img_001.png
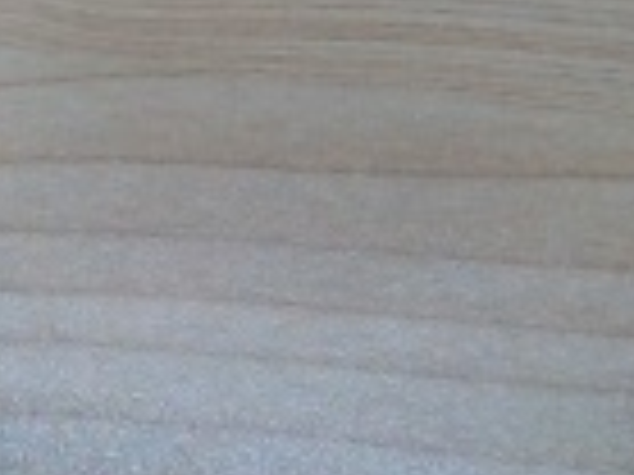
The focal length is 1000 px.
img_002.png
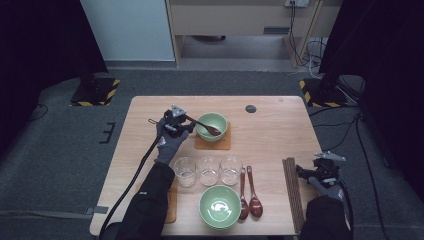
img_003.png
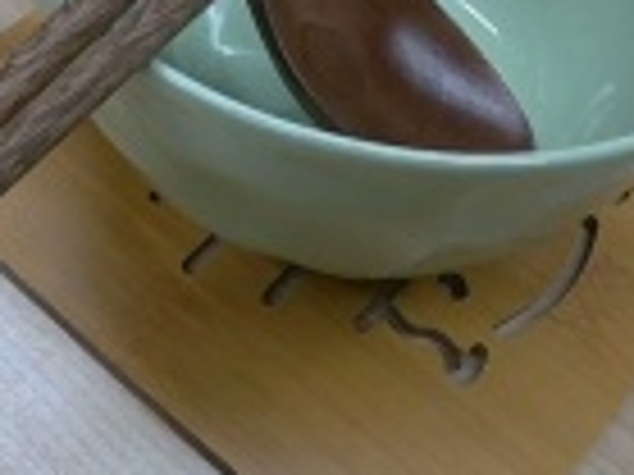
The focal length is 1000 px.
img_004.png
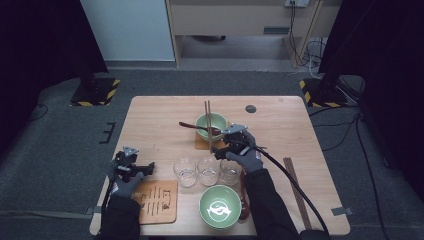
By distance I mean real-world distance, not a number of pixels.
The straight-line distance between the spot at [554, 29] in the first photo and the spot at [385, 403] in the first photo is 54 mm.
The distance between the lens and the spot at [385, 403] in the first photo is 102 mm.
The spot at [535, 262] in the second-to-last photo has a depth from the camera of 194 mm.
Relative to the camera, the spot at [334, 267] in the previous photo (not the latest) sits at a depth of 157 mm.
